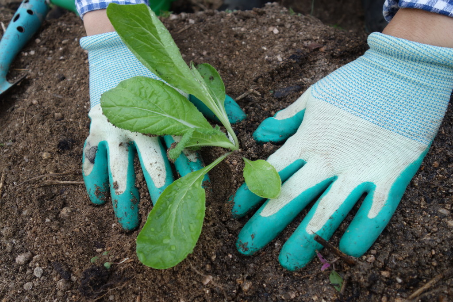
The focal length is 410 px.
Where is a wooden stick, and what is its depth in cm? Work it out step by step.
Position in the image: (44, 176)
Opposite edges: (14, 186), (73, 171)
Span in the image = sqrt((73 - 14)**2 + (186 - 171)**2) = 61 px
True span ~ 6.1 cm
Depth = focal length * true span / span in the image = 410 * 6.1 / 61 = 41.0 cm
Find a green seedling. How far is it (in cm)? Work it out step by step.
Position in the image: (178, 121)
Opposite edges: (146, 5), (191, 251)
Span in the image = sqrt((191 - 146)**2 + (251 - 5)**2) = 250 px
True span ~ 21.2 cm
Depth = focal length * true span / span in the image = 410 * 21.2 / 250 = 34.8 cm
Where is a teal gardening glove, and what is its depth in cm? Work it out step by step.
Position in the image: (124, 142)
Opposite edges: (107, 33), (137, 225)
Span in the image = sqrt((137 - 107)**2 + (225 - 33)**2) = 194 px
True span ~ 18.9 cm
Depth = focal length * true span / span in the image = 410 * 18.9 / 194 = 39.9 cm
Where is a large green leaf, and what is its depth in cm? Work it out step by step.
Position in the image: (163, 55)
Opposite edges: (112, 3), (237, 144)
Span in the image = sqrt((237 - 112)**2 + (144 - 3)**2) = 188 px
True span ~ 15.7 cm
Depth = focal length * true span / span in the image = 410 * 15.7 / 188 = 34.2 cm
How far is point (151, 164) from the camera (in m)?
0.39
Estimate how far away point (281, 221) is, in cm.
35.5
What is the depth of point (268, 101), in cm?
44.0
